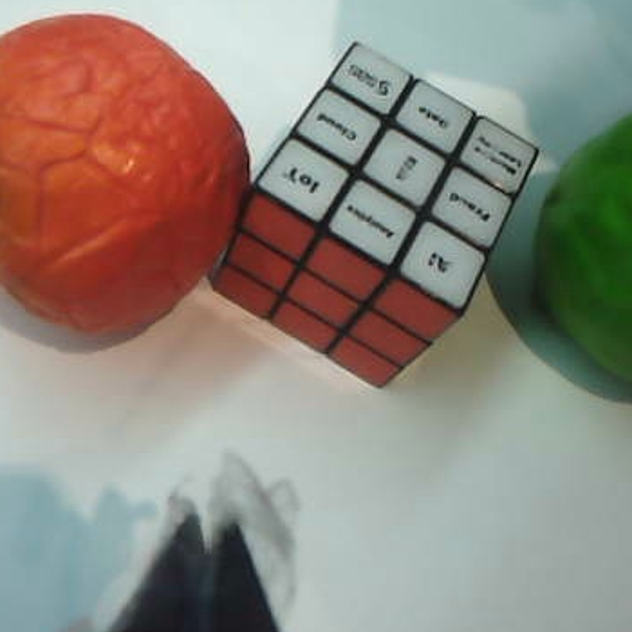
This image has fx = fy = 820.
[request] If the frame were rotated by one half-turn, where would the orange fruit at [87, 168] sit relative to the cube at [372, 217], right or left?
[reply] right
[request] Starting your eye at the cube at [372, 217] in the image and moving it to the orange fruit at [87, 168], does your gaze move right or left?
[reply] left
